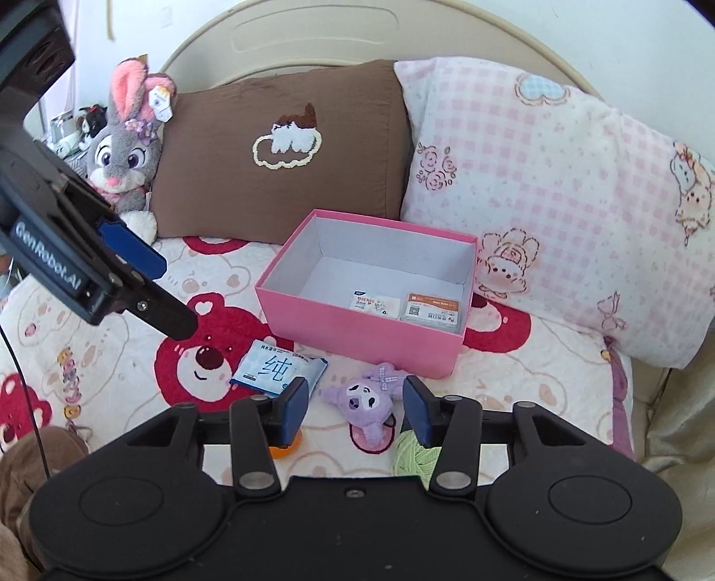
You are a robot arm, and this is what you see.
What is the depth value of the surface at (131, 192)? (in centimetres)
65.8 cm, roughly.

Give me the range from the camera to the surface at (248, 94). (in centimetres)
It's roughly 56.6 cm from the lens.

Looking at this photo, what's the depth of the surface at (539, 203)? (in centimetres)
Looks like 42.4 cm.

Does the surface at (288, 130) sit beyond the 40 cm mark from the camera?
yes

